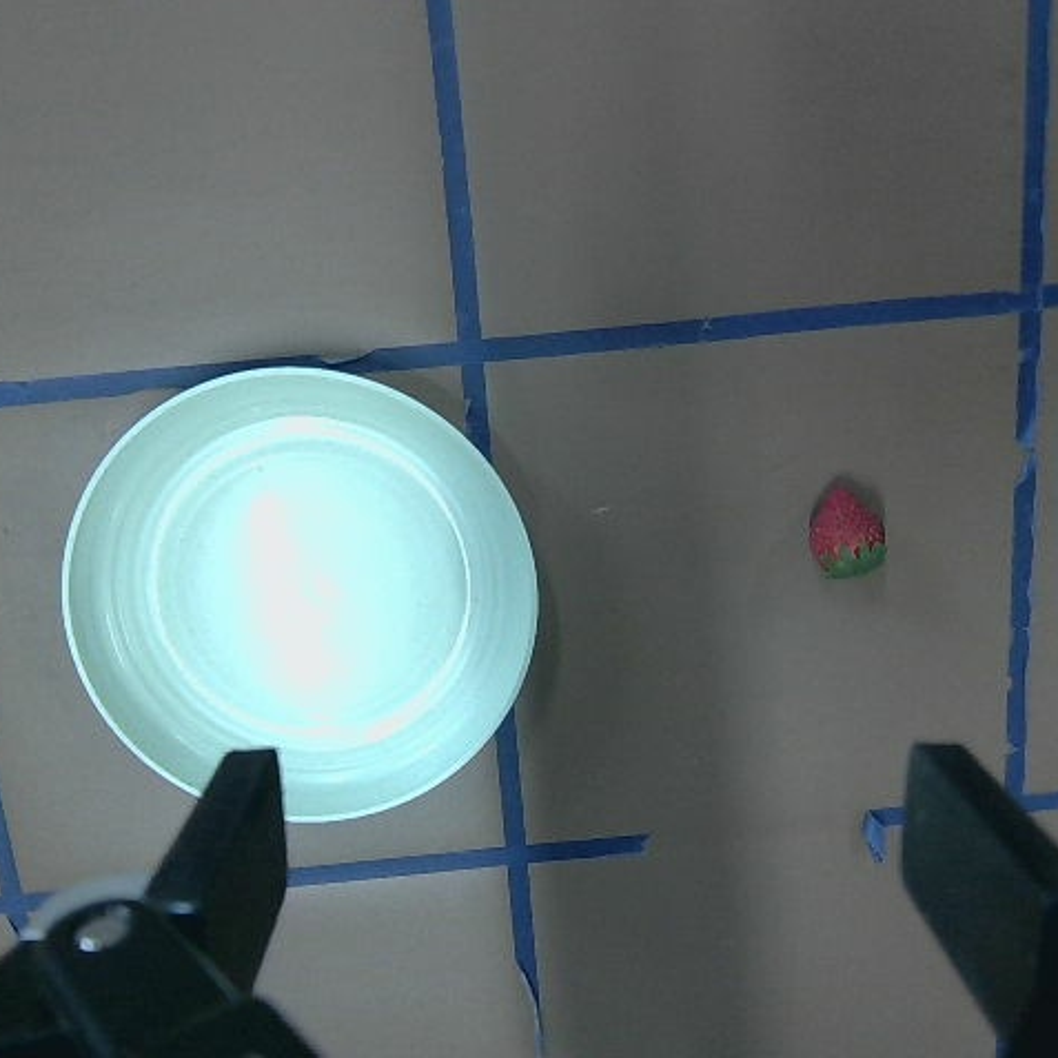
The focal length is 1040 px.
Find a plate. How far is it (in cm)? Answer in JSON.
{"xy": [300, 580], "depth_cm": 45.4}
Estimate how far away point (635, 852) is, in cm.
49.6
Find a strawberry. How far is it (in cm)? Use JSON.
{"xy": [846, 531], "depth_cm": 44.1}
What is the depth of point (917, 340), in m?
0.444
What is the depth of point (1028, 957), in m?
0.110
